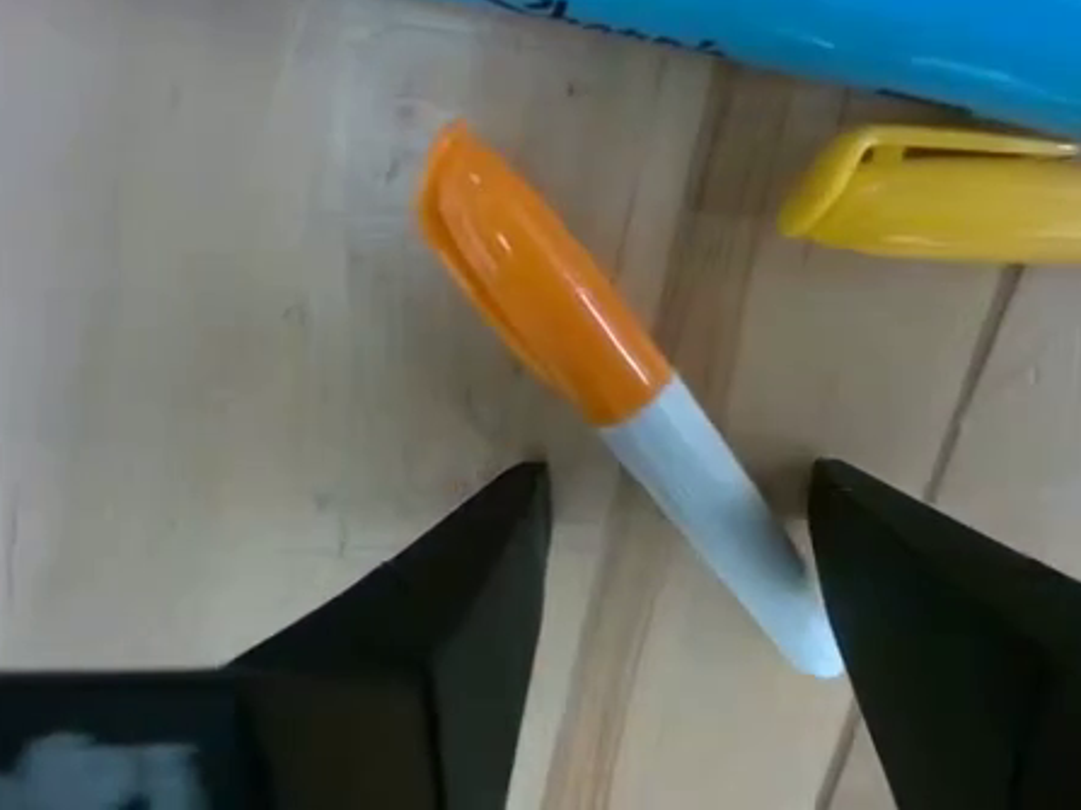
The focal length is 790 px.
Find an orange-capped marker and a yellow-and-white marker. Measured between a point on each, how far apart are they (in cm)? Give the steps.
Orange-capped marker: pixel (528, 274), depth: about 8.3 cm
Yellow-and-white marker: pixel (915, 192), depth: about 8.6 cm
Difference across the image: about 4.3 cm
Depth difference = 8.6 - 8.3 = 0.3 cm
Distance = sqrt(difference across the image^2 + depth difference^2) = sqrt(4.3^2 + 0.3^2) = 4.3 cm
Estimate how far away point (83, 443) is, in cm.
9.5
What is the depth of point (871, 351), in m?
0.098
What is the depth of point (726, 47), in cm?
7.9
